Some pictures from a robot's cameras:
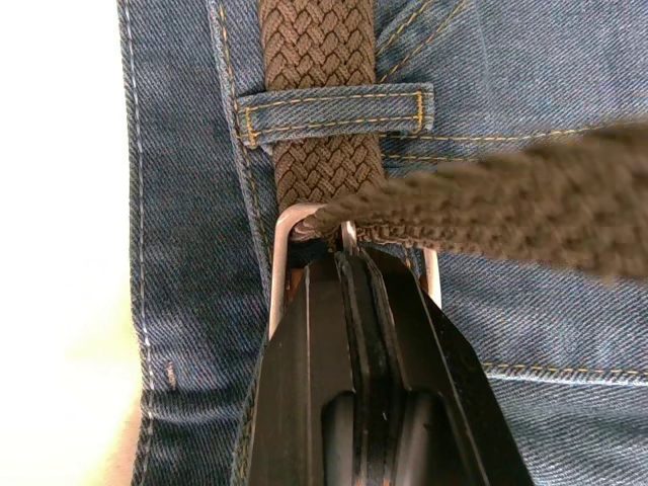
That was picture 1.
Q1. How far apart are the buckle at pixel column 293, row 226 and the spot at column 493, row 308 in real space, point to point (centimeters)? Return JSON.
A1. {"answer_cm": 6.0}

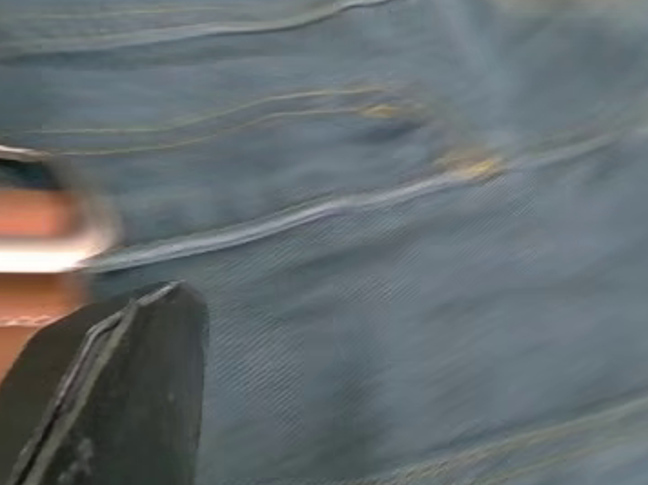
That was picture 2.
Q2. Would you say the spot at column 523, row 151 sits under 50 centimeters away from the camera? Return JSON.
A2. {"answer": true}

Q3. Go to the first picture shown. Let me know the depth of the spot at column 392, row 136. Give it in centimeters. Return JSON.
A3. {"answer_cm": 11.4}

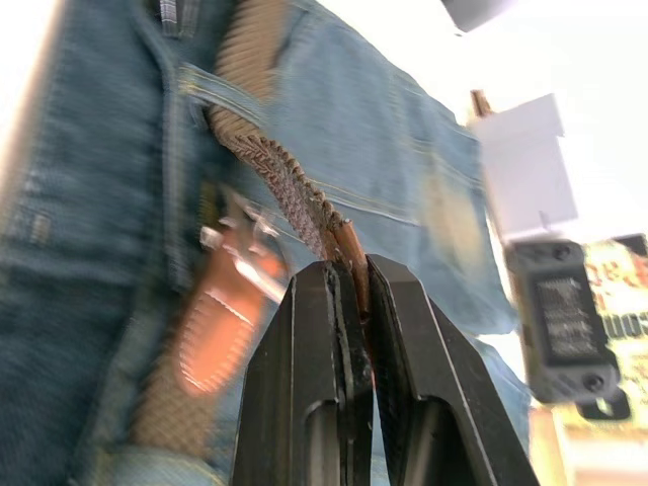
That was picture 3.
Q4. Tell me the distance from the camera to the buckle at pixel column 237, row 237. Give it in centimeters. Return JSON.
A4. {"answer_cm": 13.6}

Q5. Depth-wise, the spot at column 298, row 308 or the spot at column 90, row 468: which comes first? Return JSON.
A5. {"answer": "spot at column 298, row 308"}

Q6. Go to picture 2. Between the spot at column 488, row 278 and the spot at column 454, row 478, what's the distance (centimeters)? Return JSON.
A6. {"answer_cm": 6.1}

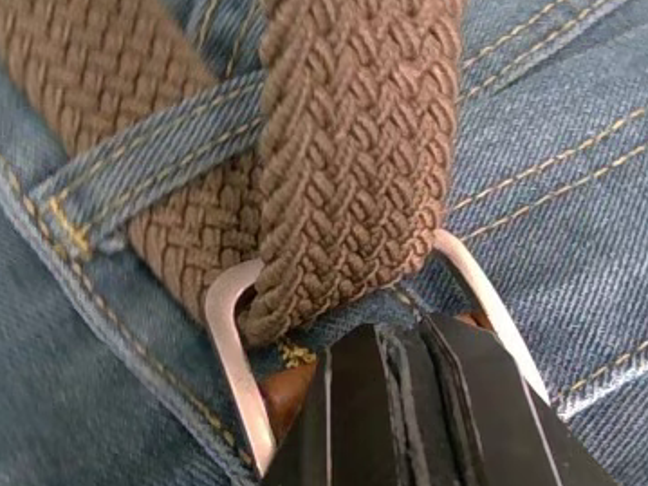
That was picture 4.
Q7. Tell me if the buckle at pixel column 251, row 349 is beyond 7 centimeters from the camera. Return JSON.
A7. {"answer": true}

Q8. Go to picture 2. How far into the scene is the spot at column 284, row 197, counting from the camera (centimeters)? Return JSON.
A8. {"answer_cm": 19.5}

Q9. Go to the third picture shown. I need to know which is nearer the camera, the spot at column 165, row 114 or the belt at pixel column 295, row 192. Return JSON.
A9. {"answer": "belt at pixel column 295, row 192"}

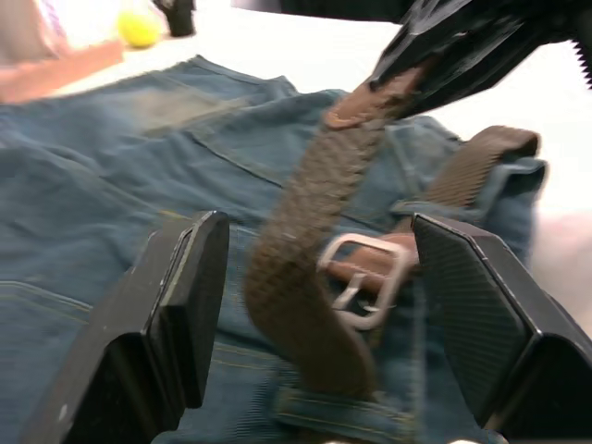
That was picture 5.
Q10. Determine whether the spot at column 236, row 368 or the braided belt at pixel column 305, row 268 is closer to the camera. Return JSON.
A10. {"answer": "braided belt at pixel column 305, row 268"}

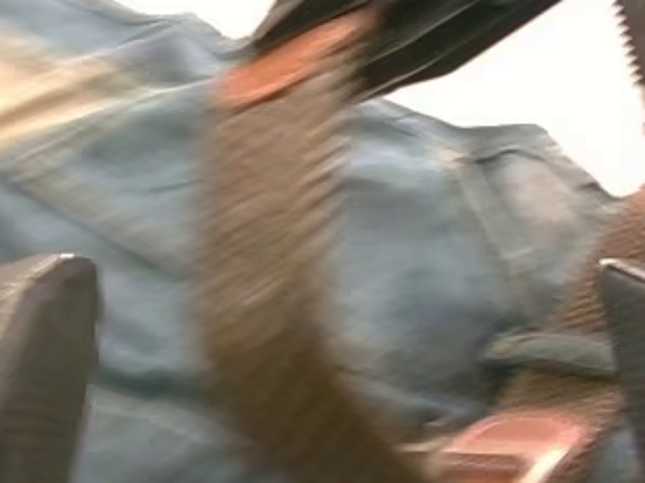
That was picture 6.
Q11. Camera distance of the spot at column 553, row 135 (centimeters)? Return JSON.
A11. {"answer_cm": 40.0}

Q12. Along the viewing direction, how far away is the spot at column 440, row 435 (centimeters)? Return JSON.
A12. {"answer_cm": 23.4}

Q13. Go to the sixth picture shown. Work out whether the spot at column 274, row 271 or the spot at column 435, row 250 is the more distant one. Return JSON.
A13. {"answer": "spot at column 435, row 250"}

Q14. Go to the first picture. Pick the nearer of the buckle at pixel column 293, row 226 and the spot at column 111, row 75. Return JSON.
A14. {"answer": "buckle at pixel column 293, row 226"}

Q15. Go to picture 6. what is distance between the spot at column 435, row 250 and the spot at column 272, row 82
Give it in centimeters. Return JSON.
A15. {"answer_cm": 16.9}

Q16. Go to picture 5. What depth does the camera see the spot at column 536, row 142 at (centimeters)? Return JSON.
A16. {"answer_cm": 25.6}

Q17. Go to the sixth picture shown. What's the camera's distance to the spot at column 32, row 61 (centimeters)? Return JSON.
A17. {"answer_cm": 40.6}

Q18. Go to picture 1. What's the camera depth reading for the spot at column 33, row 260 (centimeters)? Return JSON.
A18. {"answer_cm": 11.5}

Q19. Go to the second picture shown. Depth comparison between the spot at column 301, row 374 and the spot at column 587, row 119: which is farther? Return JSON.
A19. {"answer": "spot at column 587, row 119"}

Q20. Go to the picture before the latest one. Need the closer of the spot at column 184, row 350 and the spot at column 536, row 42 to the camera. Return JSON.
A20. {"answer": "spot at column 184, row 350"}

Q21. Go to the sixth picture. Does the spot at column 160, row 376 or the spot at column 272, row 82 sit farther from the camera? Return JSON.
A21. {"answer": "spot at column 160, row 376"}

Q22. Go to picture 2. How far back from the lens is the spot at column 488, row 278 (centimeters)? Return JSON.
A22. {"answer_cm": 20.2}

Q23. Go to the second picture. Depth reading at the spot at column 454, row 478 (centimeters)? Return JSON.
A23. {"answer_cm": 16.5}

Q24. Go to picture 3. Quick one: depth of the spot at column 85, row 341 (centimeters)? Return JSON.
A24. {"answer_cm": 10.8}

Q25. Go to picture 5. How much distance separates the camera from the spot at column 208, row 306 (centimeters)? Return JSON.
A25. {"answer_cm": 7.2}

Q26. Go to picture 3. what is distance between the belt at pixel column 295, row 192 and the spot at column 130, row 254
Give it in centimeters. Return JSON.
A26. {"answer_cm": 5.5}

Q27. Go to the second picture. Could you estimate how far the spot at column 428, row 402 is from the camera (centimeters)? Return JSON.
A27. {"answer_cm": 17.4}

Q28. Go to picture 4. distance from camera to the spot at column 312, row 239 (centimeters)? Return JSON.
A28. {"answer_cm": 9.5}

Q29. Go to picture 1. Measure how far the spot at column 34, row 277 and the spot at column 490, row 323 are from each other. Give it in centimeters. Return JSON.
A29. {"answer_cm": 13.0}

